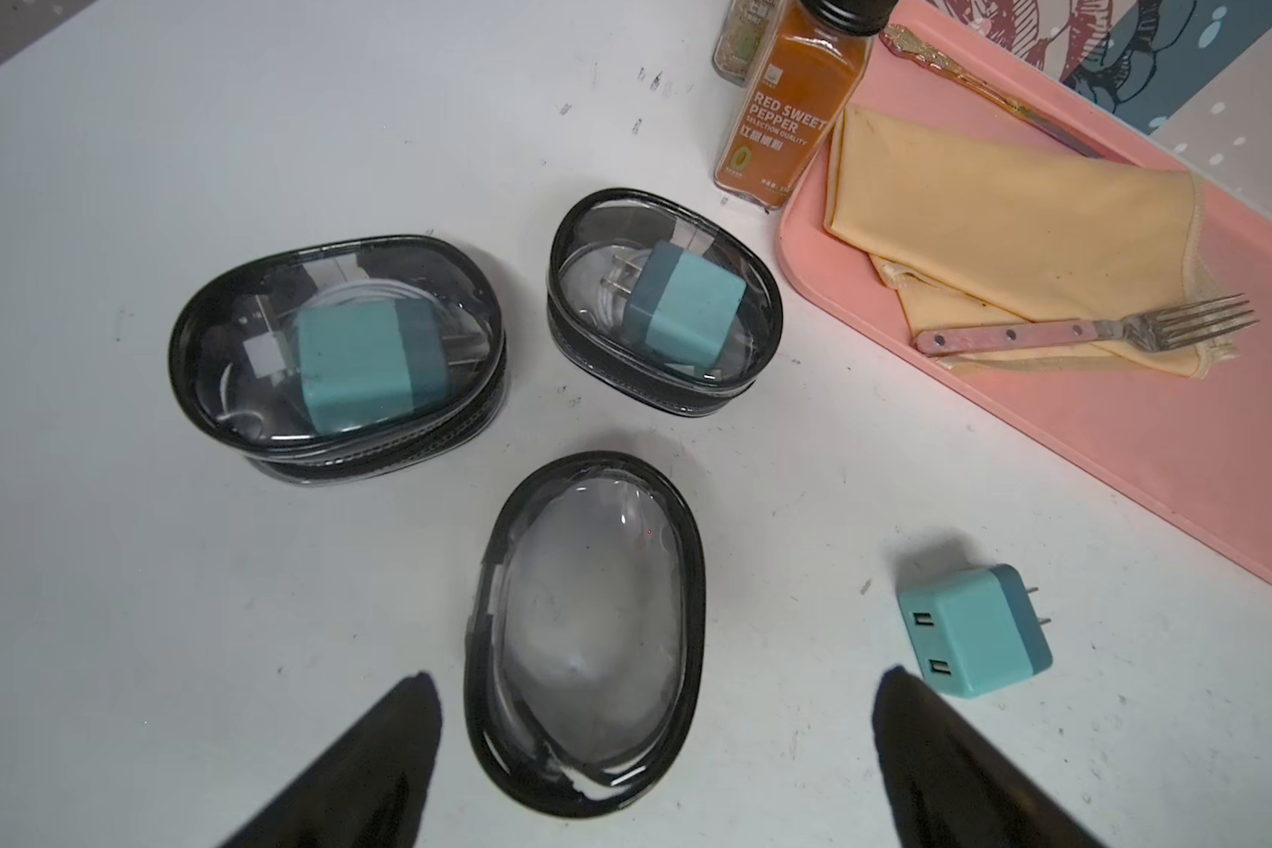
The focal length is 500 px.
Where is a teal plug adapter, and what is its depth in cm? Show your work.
Location: (973, 624)
Edge pixels: (916, 651), (1035, 611)
Size in the image = √((1035 - 916)² + (651 - 611)²) = 126 px
Real size ≈ 5.1 cm
Distance from the camera = focal length · real size / size in the image = 500 · 5.1 / 126 = 20.2 cm
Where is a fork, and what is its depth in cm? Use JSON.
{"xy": [1181, 326], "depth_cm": 31.0}
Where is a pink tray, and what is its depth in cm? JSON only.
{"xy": [1250, 475], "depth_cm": 29.9}
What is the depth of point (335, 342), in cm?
17.3
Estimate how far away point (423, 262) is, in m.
0.192
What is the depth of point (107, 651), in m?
0.162
